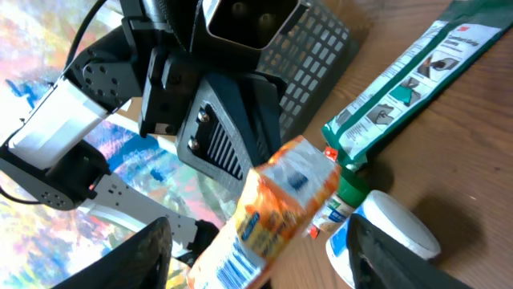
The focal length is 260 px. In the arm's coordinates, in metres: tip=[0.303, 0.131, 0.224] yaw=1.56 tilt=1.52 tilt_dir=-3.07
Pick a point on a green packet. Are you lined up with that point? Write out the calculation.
Green packet: pixel (474, 21)
Where the gripper would land if it went straight down: (253, 238)
Offset right in the picture ≈ 0.195 m
Offset up in the picture ≈ 0.322 m
Picture right, in the arm's axes = (cos(yaw), sin(yaw)) = (cos(1.56), sin(1.56)) = (0.011, 1.000)
Picture up, in the arm's axes = (-sin(yaw), cos(yaw)) = (-1.000, 0.011)
Move = offset right × picture right + offset up × picture up = 0.195 × (0.011, 1.000) + 0.322 × (-1.000, 0.011) = (-0.320, 0.199) m
New position = tip + move = (0.303, 0.131) + (-0.320, 0.199) = (-0.017, 0.330) m
Distance to move = √((-0.320)² + 0.199²) = 0.377 m
Lined up (within 0.02 m)? 0.377 ≥ 0.02, so no
